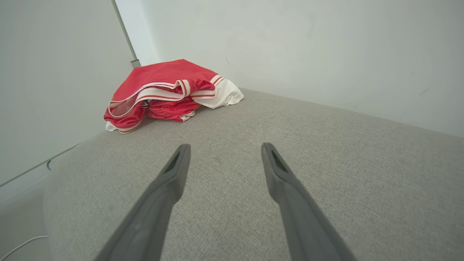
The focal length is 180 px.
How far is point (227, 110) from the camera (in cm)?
37.7
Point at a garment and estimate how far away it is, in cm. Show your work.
Position in the image: (165, 90)
Edges: (109, 105), (229, 80)
Apparent span = √((229 − 109)² + (105 − 80)²) = 123 px
True span ≈ 26.0 cm
Distance = focal length × true span / apparent span = 180 × 26.0 / 123 = 38.0 cm
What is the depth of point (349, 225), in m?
0.159
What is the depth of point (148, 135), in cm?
34.4
